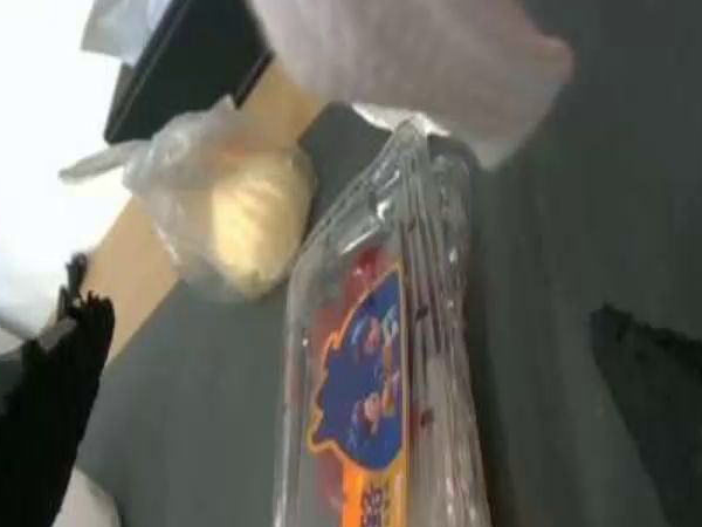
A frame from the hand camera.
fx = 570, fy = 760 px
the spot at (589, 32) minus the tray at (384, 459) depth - 5.8 cm
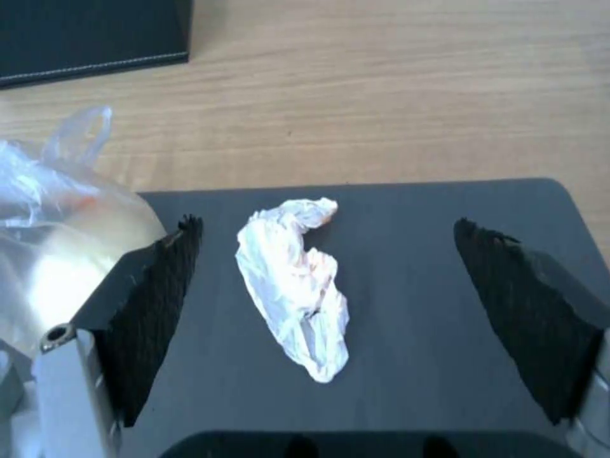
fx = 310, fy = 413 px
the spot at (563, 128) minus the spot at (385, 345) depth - 10.2 cm
